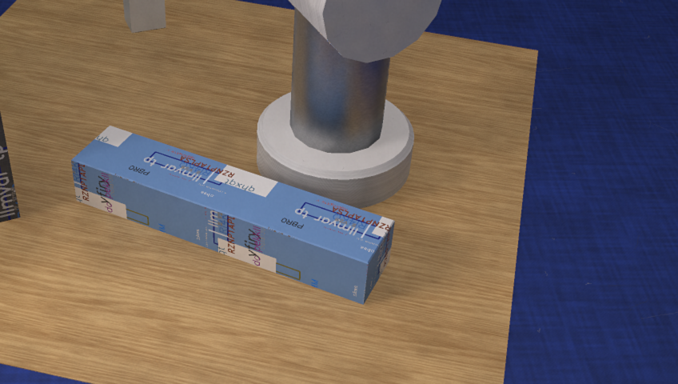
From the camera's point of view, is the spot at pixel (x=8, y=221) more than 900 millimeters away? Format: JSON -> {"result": false}
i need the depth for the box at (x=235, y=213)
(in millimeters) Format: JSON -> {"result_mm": 602}
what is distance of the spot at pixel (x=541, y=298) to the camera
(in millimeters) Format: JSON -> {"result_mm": 615}
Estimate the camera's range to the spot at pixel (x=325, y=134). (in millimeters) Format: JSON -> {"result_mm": 650}
